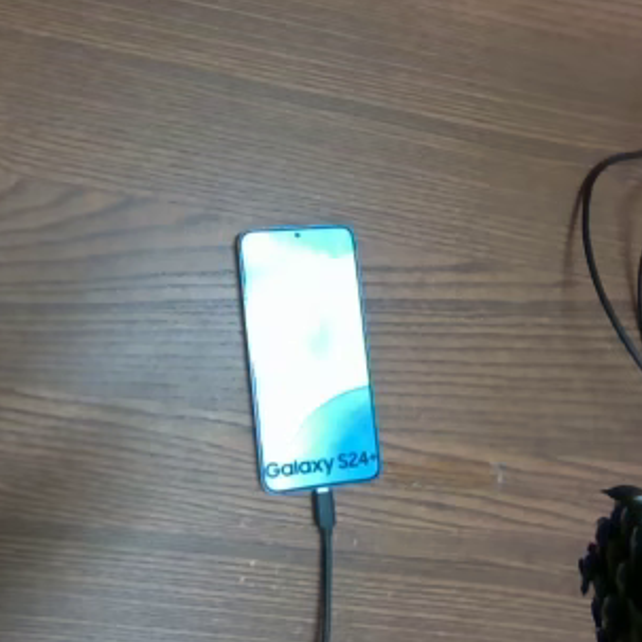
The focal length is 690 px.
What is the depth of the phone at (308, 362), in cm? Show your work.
True size ~ 15.7 cm
Opposite edges: (295, 227), (321, 487)
Size in the image = sqrt((321 - 295)**2 + (487 - 227)**2) = 261 px
Distance = focal length * true size / size in the image = 690 * 15.7 / 261 = 41.5 cm
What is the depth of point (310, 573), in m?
0.410
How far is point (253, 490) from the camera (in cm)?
40.8
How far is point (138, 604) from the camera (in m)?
0.388
